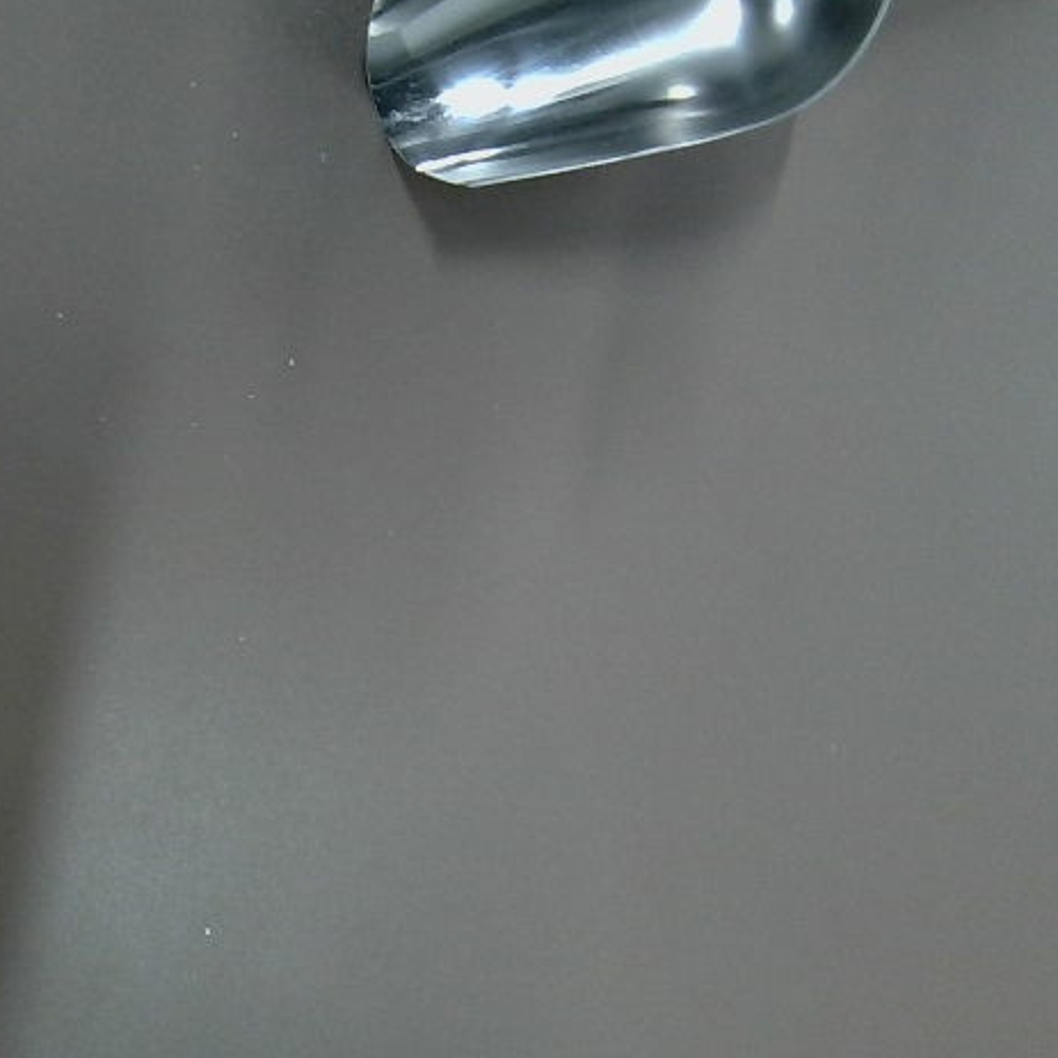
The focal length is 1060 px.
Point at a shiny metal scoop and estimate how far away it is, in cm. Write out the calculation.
Location: (510, 69)
Endpoints: (369, 73), (844, 73)
Apparent size = 844 - 369 = 475 px
Physical size ~ 13.3 cm
Depth = focal length * physical size / apparent size = 1060 * 13.3 / 475 = 29.7 cm
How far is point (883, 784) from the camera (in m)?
0.350
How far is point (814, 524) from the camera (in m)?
0.341
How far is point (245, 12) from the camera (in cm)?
31.5
